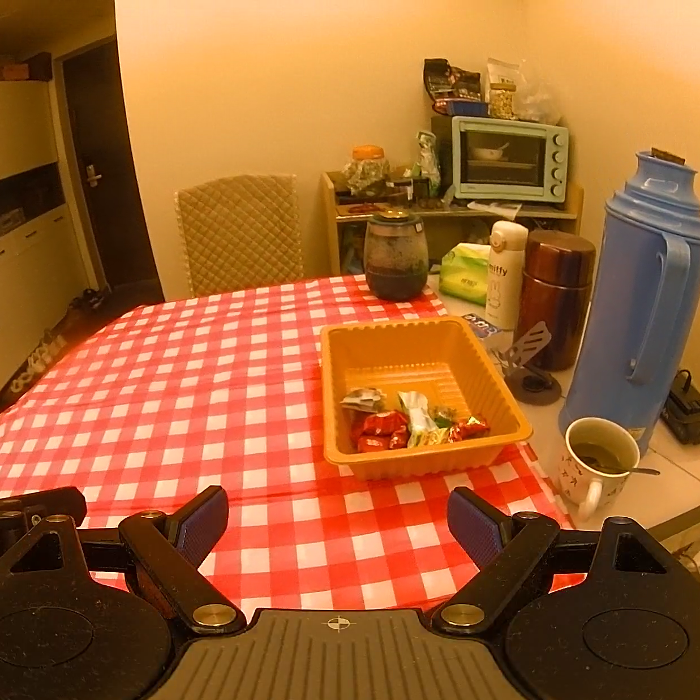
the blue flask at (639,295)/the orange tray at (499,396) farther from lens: the orange tray
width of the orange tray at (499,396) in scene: 216 millimeters
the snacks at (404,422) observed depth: 493 millimeters
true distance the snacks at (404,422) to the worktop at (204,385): 320 millimeters
